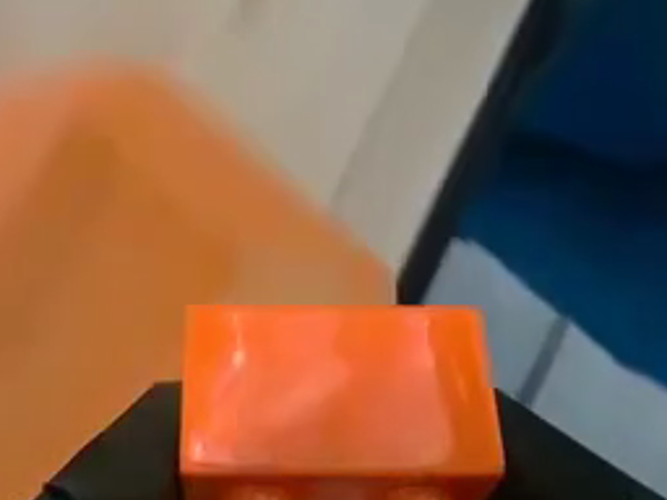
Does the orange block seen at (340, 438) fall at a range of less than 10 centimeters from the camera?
Yes.
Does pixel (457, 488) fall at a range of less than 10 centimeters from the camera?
Yes.
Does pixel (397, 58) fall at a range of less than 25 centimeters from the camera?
No.
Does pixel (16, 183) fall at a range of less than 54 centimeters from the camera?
Yes.
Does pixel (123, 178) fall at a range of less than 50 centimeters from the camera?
Yes.
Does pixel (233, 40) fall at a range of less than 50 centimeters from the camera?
Yes.
